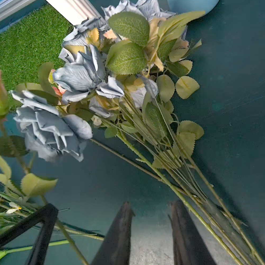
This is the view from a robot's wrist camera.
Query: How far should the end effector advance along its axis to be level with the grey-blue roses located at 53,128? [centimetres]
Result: 10.0
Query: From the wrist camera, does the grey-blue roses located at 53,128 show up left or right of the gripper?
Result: left
